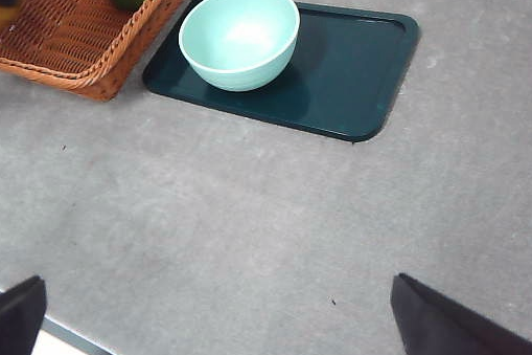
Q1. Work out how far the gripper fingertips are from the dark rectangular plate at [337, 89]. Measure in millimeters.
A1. 378 mm

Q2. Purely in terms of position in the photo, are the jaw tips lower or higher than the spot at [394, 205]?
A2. lower

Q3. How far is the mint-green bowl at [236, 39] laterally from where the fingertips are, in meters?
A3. right 0.020 m

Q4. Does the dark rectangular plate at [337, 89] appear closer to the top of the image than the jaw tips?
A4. yes

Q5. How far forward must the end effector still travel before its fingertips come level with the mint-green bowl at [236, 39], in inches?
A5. 17.1 in

